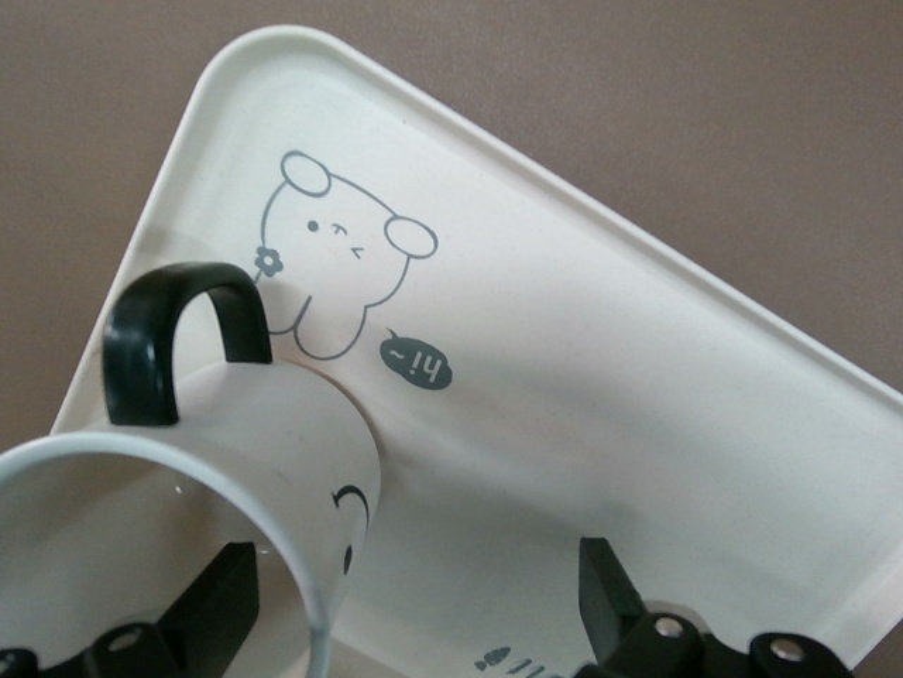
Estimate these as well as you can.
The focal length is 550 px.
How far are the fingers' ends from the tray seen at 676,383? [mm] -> 106 mm
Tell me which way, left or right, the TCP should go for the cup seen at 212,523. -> left
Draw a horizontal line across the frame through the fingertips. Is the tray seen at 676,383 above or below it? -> above
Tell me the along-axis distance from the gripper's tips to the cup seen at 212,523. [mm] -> 47 mm
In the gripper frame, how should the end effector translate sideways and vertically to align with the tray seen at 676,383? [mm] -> right 89 mm and up 45 mm
